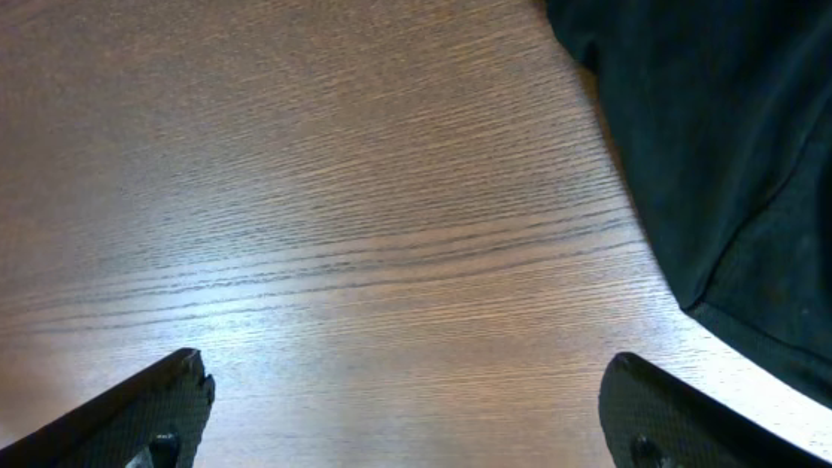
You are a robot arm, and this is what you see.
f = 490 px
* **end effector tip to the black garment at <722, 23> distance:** 14.7 cm.
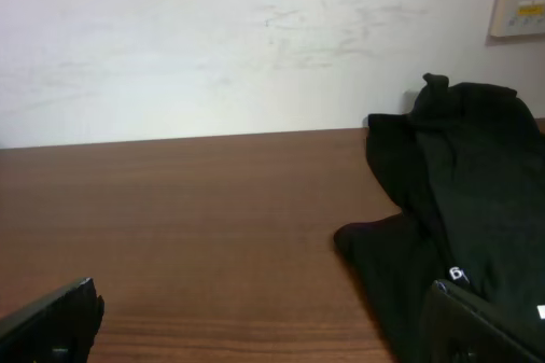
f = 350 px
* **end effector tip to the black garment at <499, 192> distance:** 39.1 cm.
